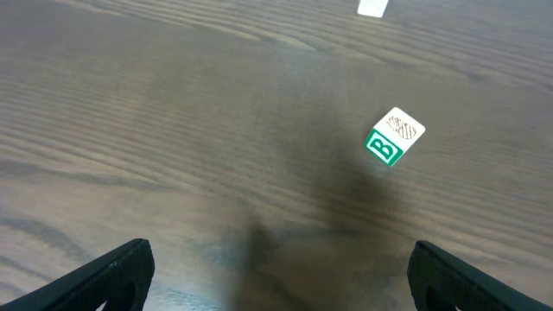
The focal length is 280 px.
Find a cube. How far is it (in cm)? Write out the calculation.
Location: (396, 132)
Endpoints: (375, 155), (410, 117)
Span in pixels = sqrt((410 - 375)^2 + (155 - 117)^2) = 52 px
Real span: about 4.1 cm
Distance from the camera = focal length * real span / span in pixels = 280 * 4.1 / 52 = 22.1 cm
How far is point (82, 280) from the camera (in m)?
0.065
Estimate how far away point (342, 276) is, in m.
0.195
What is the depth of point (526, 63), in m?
0.300
